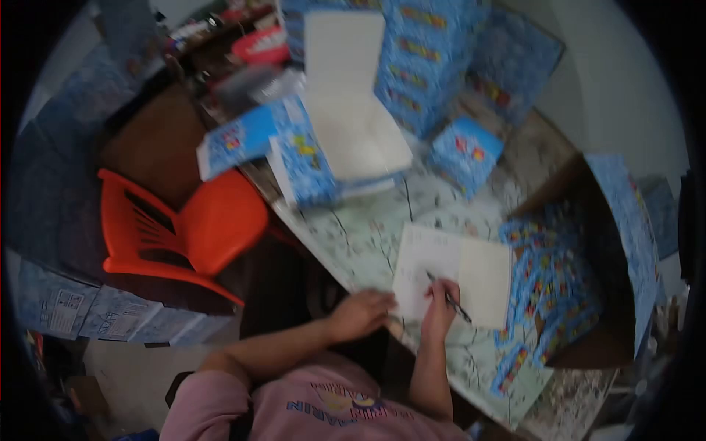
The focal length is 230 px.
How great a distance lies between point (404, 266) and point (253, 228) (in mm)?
491

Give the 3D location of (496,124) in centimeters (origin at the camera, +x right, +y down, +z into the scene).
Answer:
(53.8, -38.1, 64.4)

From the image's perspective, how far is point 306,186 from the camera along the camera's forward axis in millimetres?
474

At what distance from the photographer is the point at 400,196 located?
53.0 cm

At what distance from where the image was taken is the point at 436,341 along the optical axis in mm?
347

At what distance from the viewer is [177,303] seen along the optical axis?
59.3cm

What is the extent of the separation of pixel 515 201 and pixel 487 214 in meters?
0.128

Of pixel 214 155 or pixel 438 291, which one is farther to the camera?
pixel 214 155

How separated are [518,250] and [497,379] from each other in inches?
13.28

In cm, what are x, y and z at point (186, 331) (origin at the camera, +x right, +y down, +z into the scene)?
(-71.5, 45.4, 71.6)

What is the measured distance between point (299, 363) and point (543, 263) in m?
0.629

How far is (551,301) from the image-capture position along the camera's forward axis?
15.80 inches

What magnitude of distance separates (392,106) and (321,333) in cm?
59.1

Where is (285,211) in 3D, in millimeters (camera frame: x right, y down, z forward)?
(-151, -37, 506)

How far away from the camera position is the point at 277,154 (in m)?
0.498

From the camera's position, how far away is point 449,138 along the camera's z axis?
0.504 m

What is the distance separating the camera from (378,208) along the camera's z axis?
20.46 inches

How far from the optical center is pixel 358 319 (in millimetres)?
369

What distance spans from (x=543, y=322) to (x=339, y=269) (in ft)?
1.839
